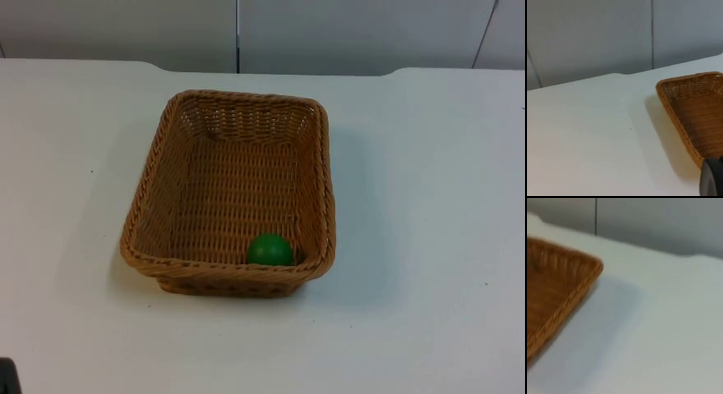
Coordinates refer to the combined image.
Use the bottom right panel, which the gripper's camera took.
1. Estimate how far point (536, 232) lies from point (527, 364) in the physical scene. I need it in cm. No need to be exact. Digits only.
40
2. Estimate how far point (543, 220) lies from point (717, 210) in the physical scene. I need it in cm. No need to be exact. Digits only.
46
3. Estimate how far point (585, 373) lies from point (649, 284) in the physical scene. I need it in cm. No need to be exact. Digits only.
26
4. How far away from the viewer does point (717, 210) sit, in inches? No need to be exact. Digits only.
32
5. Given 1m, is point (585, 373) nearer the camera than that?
Yes
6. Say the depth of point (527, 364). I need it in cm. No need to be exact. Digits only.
57
